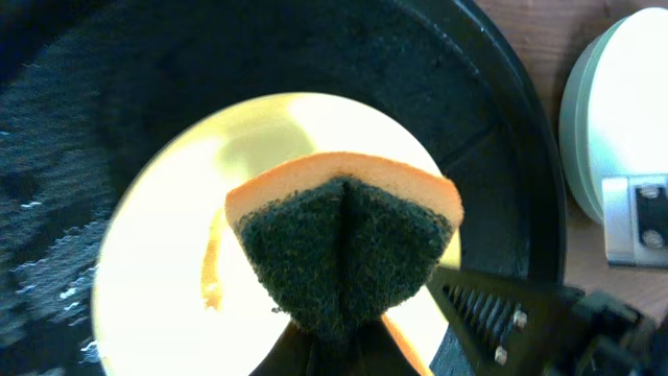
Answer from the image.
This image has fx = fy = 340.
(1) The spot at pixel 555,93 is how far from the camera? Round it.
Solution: 10 inches
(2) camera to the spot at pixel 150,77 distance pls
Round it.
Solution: 6 inches
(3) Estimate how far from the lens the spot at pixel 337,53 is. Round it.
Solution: 7 inches
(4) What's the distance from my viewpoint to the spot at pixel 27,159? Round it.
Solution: 5 inches
